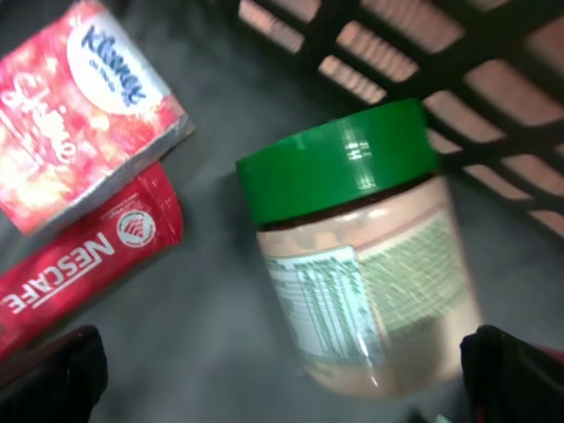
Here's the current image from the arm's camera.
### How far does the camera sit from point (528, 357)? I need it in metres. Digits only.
0.075

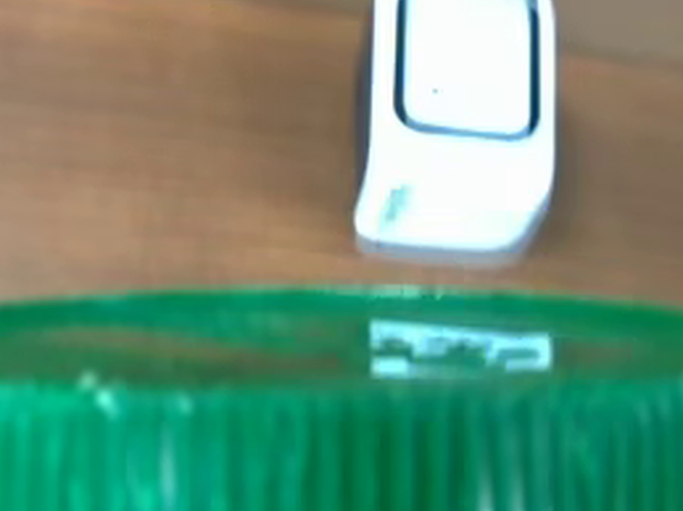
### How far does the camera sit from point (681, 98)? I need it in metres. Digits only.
0.546

